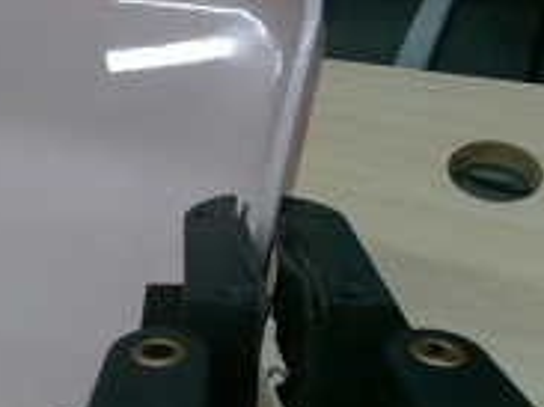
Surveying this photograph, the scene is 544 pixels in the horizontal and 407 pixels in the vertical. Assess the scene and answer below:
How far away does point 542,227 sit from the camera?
34.6cm

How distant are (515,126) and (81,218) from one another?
325mm

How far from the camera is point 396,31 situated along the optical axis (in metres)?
1.563

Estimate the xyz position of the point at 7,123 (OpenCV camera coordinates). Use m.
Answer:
(-0.067, -0.020, 0.157)

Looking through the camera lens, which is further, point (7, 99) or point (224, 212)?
point (7, 99)

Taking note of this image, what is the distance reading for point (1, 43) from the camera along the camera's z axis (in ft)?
0.526

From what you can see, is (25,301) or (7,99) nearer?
(25,301)

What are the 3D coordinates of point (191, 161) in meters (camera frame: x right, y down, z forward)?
(-0.017, -0.008, 0.131)

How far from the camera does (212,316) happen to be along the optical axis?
76 millimetres

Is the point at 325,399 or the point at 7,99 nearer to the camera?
the point at 325,399

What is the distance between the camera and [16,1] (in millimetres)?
160

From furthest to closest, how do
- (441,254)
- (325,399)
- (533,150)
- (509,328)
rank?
(533,150) → (441,254) → (509,328) → (325,399)

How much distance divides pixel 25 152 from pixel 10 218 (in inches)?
0.66

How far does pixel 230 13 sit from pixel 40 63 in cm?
5.5

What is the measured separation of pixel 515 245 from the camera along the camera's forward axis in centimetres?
33.9

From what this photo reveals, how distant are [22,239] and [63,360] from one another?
3.4cm

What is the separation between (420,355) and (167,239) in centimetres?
6.3

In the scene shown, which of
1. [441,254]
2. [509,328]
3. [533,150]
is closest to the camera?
[509,328]

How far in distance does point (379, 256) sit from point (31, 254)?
0.227m

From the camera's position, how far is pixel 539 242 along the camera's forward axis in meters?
0.339

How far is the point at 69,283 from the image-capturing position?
0.131m

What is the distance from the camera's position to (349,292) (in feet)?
0.254

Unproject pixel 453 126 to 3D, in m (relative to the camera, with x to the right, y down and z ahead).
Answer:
(0.108, -0.047, 0.405)
